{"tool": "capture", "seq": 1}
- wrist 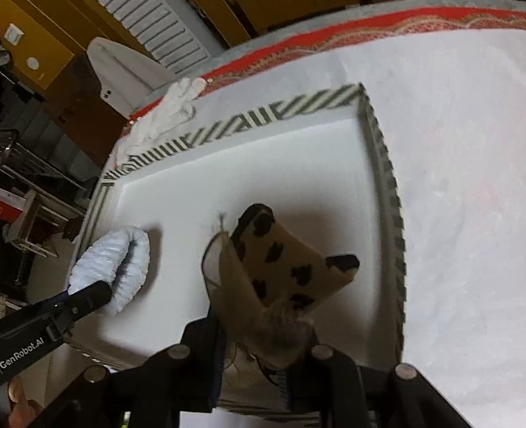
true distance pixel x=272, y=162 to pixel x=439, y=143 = 14 centimetres
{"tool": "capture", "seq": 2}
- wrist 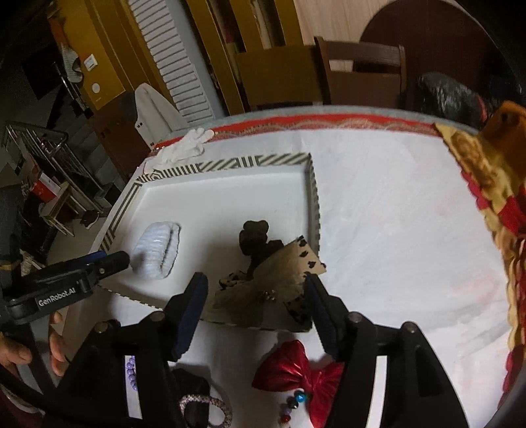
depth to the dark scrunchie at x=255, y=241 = 21 centimetres
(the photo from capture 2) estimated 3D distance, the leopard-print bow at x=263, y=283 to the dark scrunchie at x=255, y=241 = 6 centimetres
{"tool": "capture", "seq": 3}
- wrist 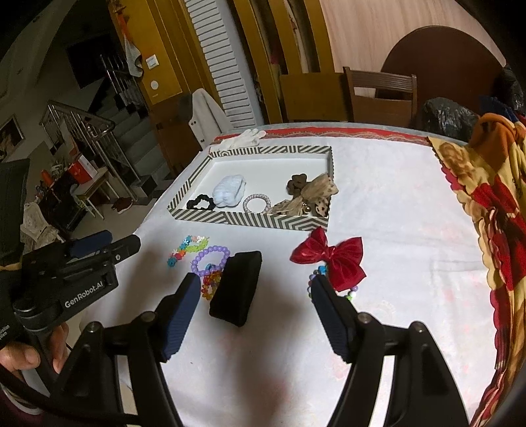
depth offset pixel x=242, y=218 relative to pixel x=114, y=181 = -174 centimetres
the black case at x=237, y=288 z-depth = 25 centimetres
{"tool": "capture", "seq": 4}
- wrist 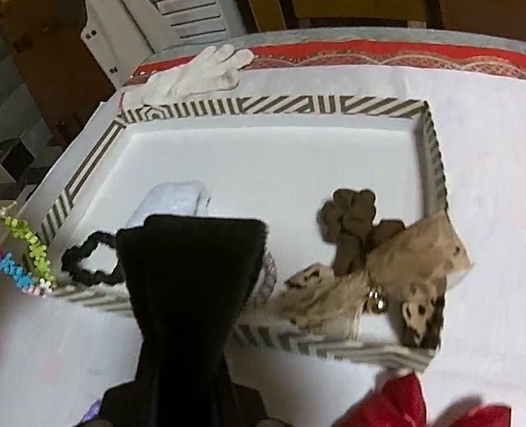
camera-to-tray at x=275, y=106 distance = 36 centimetres
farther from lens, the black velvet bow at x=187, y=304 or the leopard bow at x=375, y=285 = the leopard bow
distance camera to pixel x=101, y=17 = 85 centimetres
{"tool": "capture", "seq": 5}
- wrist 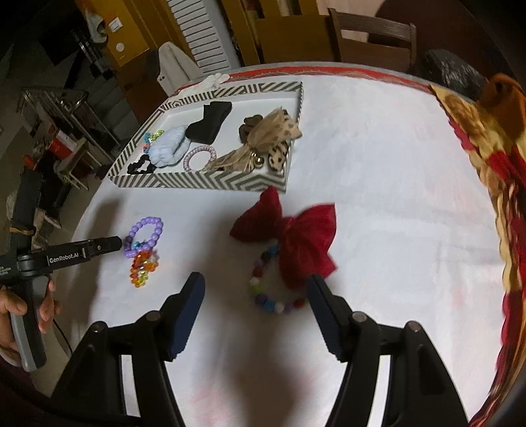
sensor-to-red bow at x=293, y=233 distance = 18 centimetres
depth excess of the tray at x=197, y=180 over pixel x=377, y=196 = 4 centimetres
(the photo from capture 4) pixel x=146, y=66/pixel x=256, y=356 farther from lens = pixel x=146, y=66
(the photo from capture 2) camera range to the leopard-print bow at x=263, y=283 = 16 centimetres
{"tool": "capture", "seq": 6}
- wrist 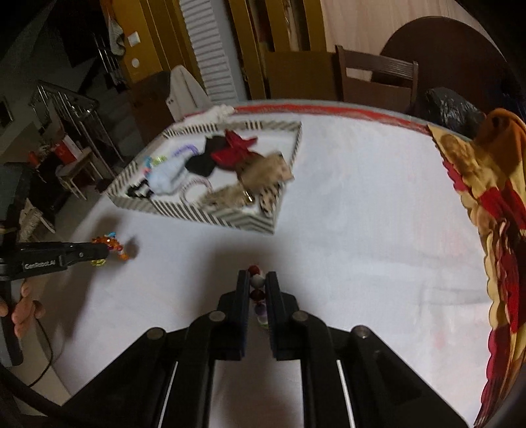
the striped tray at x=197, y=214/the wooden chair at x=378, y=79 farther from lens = the wooden chair
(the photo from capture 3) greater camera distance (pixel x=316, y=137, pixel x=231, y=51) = pixel x=231, y=51
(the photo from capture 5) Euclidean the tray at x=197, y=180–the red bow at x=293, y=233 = 14 centimetres
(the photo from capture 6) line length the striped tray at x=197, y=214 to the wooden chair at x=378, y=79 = 110 centimetres
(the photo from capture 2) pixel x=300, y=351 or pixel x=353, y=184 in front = pixel x=300, y=351
